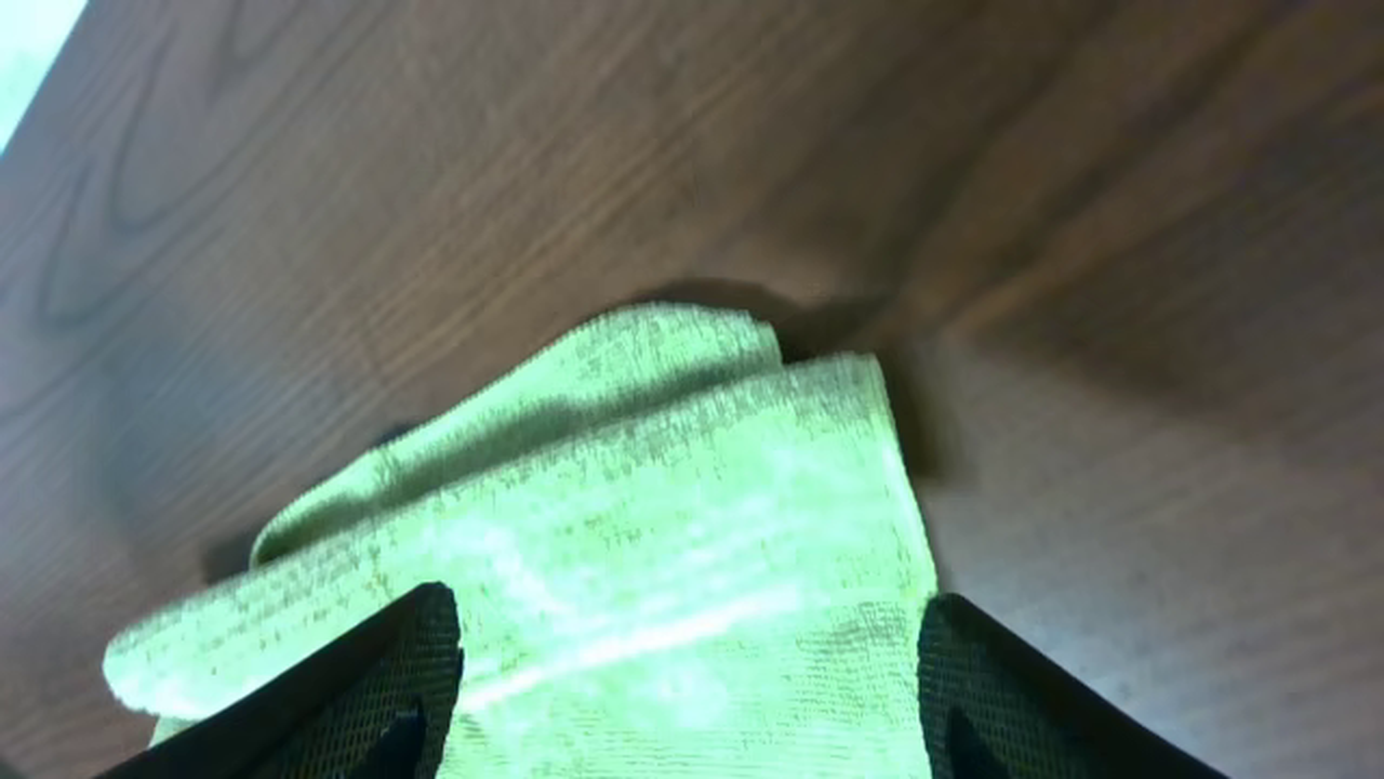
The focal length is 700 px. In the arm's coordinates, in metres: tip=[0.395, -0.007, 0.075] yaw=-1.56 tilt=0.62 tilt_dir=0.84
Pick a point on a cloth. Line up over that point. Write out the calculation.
Cloth: at (651, 505)
Spot straight below the gripper: (840, 531)
Offset right in the image ≈ -0.045 m
Offset up in the image ≈ 0.003 m
Image right, in the arm's axes = (cos(yaw), sin(yaw)) = (cos(-1.56), sin(-1.56)) = (0.011, -1.000)
Image up, in the arm's axes = (-sin(yaw), cos(yaw)) = (1.000, 0.011)
Move = offset right × image right + offset up × image up = -0.045 × (0.011, -1.000) + 0.003 × (1.000, 0.011) = (0.003, 0.045) m
Target = tip + move = (0.395, -0.007) + (0.003, 0.045) = (0.398, 0.038) m
Distance to move = √(0.003² + 0.045²) = 0.045 m
Lined up before the move (within 0.02 m)? 0.045 ≥ 0.02, so no
